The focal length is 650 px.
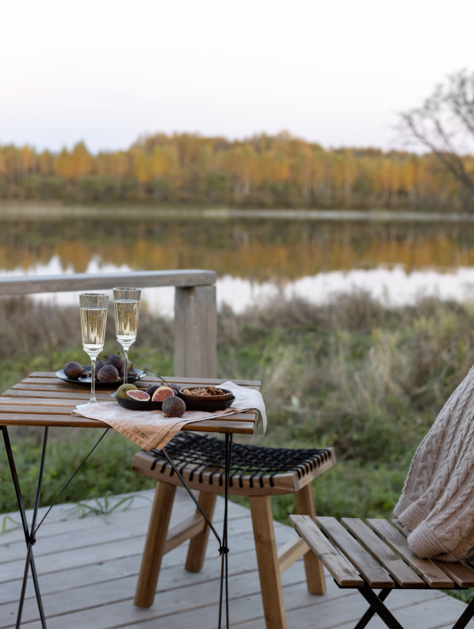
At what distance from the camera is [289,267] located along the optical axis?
10.5 metres

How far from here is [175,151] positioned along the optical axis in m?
9.00

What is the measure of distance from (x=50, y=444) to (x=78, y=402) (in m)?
2.47

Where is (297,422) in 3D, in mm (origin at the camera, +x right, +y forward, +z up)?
(396, 4293, -707)

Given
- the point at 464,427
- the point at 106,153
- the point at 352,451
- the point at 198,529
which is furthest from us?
the point at 106,153

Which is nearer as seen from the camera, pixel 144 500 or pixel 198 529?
pixel 198 529

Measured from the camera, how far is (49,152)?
320 inches

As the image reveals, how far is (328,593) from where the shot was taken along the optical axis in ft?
6.99

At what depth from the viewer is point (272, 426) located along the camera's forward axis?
13.9ft

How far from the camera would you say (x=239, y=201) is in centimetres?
993

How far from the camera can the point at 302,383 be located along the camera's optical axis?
4.77 m

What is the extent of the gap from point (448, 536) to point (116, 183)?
7.36 m

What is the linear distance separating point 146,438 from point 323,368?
389 centimetres

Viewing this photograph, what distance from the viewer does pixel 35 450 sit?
3732 mm

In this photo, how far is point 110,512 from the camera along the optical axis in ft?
8.94

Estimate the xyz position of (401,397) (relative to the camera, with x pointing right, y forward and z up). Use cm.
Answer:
(109, 433, -55)

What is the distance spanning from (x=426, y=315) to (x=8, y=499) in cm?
582

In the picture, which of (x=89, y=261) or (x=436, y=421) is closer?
(x=436, y=421)

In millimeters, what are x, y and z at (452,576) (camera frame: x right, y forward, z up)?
(424, 1290, -516)

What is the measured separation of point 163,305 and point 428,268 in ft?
15.2

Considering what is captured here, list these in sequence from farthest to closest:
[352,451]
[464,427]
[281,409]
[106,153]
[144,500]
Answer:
[106,153] > [281,409] > [352,451] > [144,500] > [464,427]

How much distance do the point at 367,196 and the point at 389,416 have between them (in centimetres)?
640

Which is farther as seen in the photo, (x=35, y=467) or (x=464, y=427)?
(x=35, y=467)
